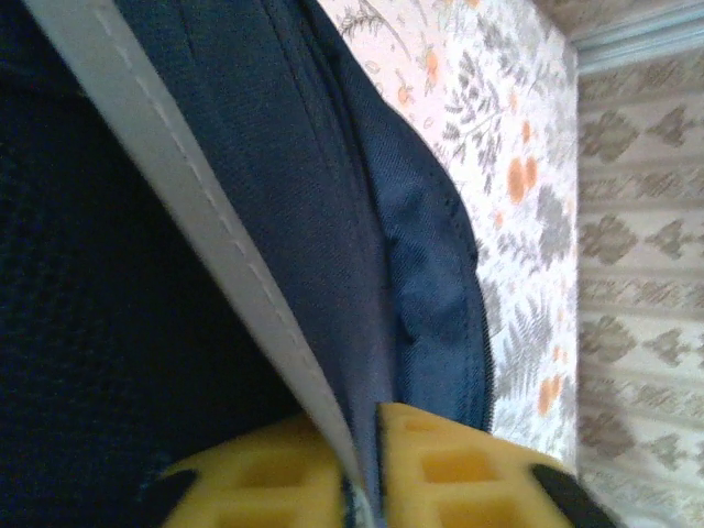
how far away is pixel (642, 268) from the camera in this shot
22.4 in
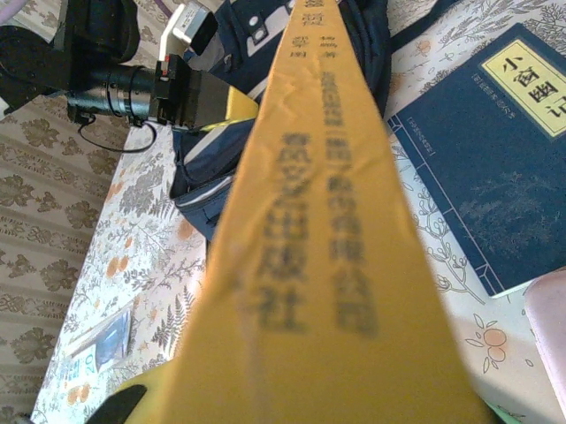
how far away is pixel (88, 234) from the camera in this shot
31.3 in
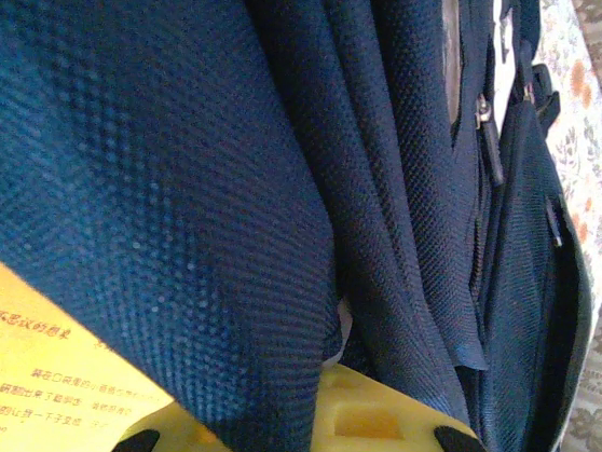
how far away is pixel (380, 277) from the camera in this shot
3.5 in
